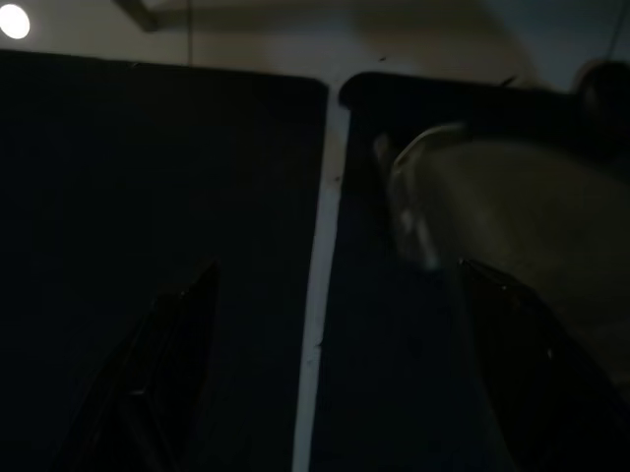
> How much distance separates the camera from the spot at (472,304)? A rough figure will do. Spell it out.
Ninety-eight millimetres.
> At what distance from the camera does the spot at (101,410) appear? A rough figure will do. Spell it out.
Sixty-two millimetres.
> What is the distance between the camera and the spot at (598,62)? A rough figure will do. Spell it out.
Five hundred twenty millimetres.
> In this picture, how far from the camera is the spot at (307,329)? A rough figure will do. Spell it out.
Six hundred twenty-nine millimetres.
> What's the camera depth reading for the spot at (315,124)? A rough figure will do. Spell it out.
Five hundred forty-six millimetres.
